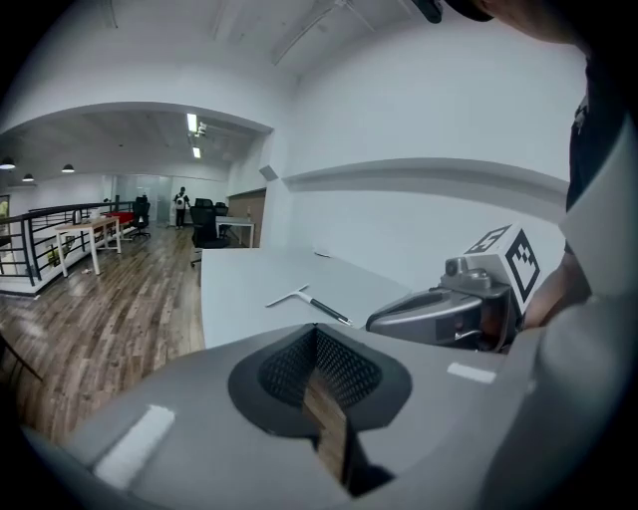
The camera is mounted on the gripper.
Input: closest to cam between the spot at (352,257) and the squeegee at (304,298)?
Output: The squeegee at (304,298).
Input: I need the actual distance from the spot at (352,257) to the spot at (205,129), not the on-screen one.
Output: Approximately 4.25 metres.
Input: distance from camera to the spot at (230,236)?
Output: Approximately 4.45 metres.
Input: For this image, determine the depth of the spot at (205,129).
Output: Approximately 2.44 metres.
